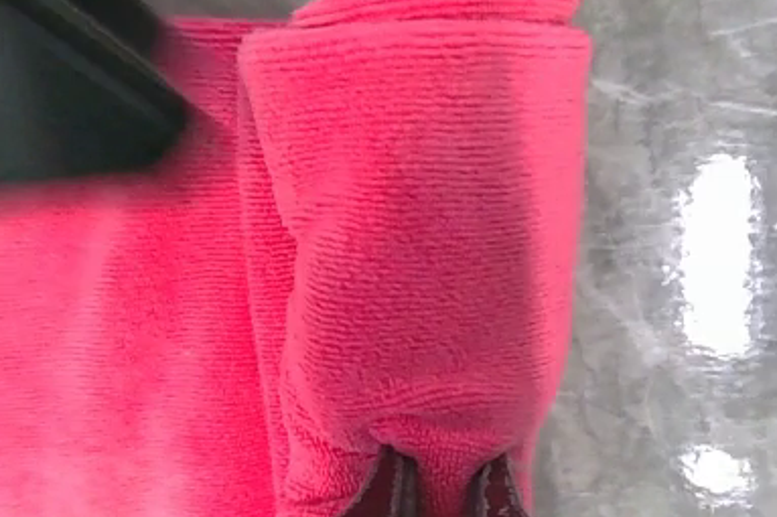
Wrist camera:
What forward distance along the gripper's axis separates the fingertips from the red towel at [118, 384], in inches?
0.9

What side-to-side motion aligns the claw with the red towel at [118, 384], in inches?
left 2.9

